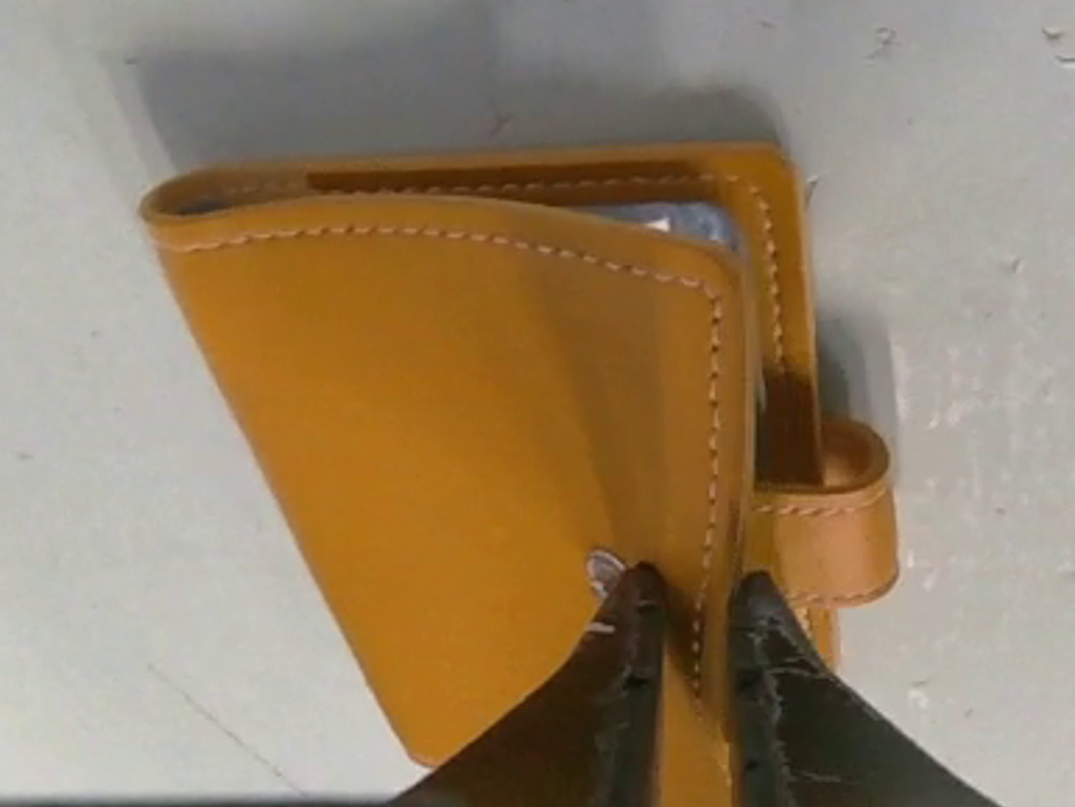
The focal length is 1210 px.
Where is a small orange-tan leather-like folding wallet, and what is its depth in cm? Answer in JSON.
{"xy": [503, 328], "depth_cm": 13.0}
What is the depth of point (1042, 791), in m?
0.212
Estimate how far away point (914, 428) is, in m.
0.160
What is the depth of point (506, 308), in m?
0.129
